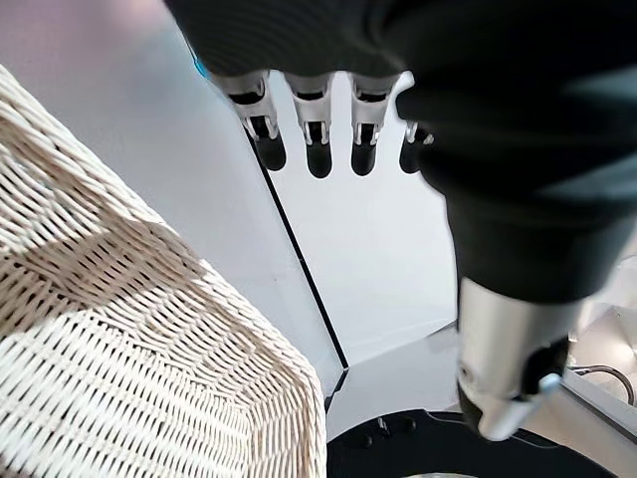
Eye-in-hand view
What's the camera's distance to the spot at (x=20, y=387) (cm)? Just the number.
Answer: 13.4
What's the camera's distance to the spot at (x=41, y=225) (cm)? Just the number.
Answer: 13.9
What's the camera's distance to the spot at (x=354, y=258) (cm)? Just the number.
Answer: 151.8
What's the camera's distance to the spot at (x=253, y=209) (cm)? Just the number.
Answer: 128.5
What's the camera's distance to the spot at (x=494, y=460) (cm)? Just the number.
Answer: 29.3
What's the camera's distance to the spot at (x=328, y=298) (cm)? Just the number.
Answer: 155.8
